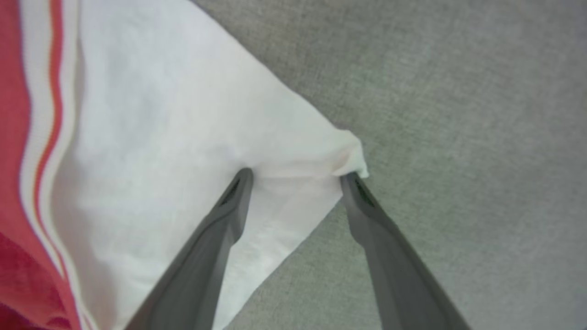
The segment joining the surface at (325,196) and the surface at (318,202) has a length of 0.004 metres.
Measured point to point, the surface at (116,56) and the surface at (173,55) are 0.025 metres apart.
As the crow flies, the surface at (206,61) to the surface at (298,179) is 0.070 metres.
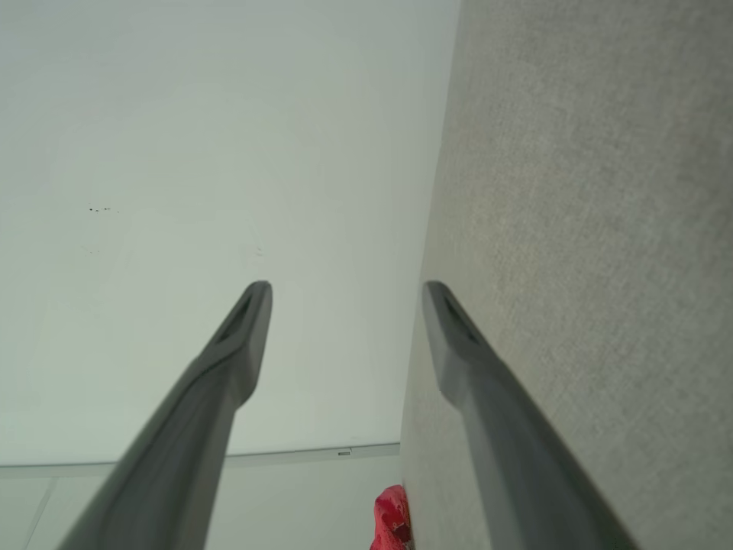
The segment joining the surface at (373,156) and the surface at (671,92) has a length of 0.493 metres.
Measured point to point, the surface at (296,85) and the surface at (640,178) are 0.492 metres apart.
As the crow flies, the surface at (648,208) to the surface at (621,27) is 0.068 metres.
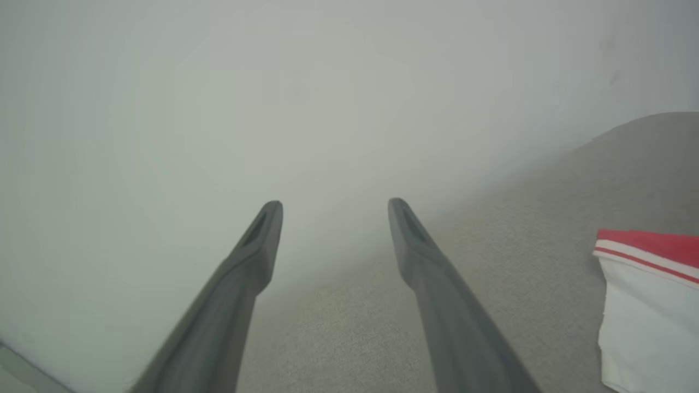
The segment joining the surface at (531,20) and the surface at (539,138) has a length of 0.253 metres.
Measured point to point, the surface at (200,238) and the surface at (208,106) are 0.230 metres apart.
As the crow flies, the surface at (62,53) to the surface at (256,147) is 0.295 metres.
